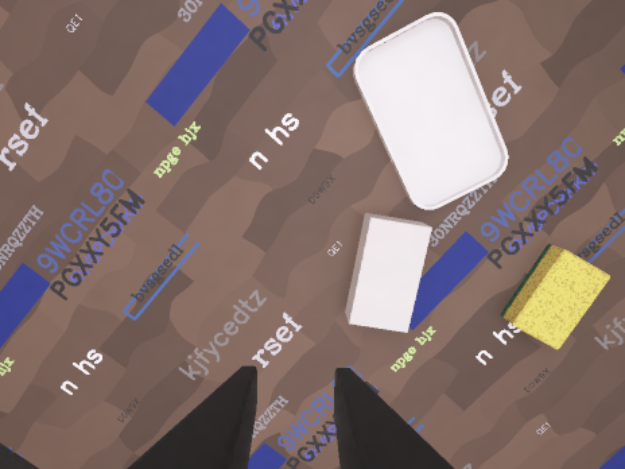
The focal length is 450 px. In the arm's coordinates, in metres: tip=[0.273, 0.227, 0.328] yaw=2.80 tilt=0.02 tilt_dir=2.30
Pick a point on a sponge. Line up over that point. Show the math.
Sponge: pixel (554, 295)
Going straight down, the gripper lands at: (293, 226)
Error right in the picture ~ 0.258 m
Error up in the picture ~ -0.059 m
Picture right, in the arm's axes = (cos(yaw), sin(yaw)) = (cos(2.80), sin(2.80)) = (-0.942, 0.335)
Picture up, in the arm's axes = (-sin(yaw), cos(yaw)) = (-0.335, -0.942)
Move = error right * picture right + error up * picture up = 0.258 * (-0.942, 0.335) + (-0.059) * (-0.335, -0.942) = (-0.223, 0.142) m
Goal = tip + move = (0.273, 0.227) + (-0.223, 0.142) = (0.050, 0.369) m
Length of the move = sqrt((-0.223)**2 + 0.142**2) = 0.264 m
Lined up before the move (within 0.02 m)? 0.264 >= 0.02, so no
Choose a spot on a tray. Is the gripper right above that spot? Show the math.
Tray: pixel (431, 111)
Going straight down, the gripper lands at: (293, 226)
Error right in the picture ~ 0.129 m
Error up in the picture ~ 0.114 m
Picture right, in the arm's axes = (cos(yaw), sin(yaw)) = (cos(2.80), sin(2.80)) = (-0.942, 0.335)
Picture up, in the arm's axes = (-sin(yaw), cos(yaw)) = (-0.335, -0.942)
Move = error right * picture right + error up * picture up = 0.129 * (-0.942, 0.335) + 0.114 * (-0.335, -0.942) = (-0.160, -0.064) m
Goal = tip + move = (0.273, 0.227) + (-0.160, -0.064) = (0.113, 0.163) m
Length of the move = sqrt((-0.160)**2 + (-0.064)**2) = 0.172 m
Lined up (within 0.02 m)? 0.172 >= 0.02, so no
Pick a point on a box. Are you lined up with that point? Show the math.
Box: pixel (387, 272)
Going straight down, the gripper lands at: (293, 226)
Error right in the picture ~ 0.090 m
Error up in the picture ~ -0.037 m
Picture right, in the arm's axes = (cos(yaw), sin(yaw)) = (cos(2.80), sin(2.80)) = (-0.942, 0.335)
Picture up, in the arm's axes = (-sin(yaw), cos(yaw)) = (-0.335, -0.942)
Move = error right * picture right + error up * picture up = 0.090 * (-0.942, 0.335) + (-0.037) * (-0.335, -0.942) = (-0.072, 0.065) m
Goal = tip + move = (0.273, 0.227) + (-0.072, 0.065) = (0.201, 0.292) m
Length of the move = sqrt((-0.072)**2 + 0.065**2) = 0.097 m
Lined up (within 0.02 m)? 0.097 >= 0.02, so no
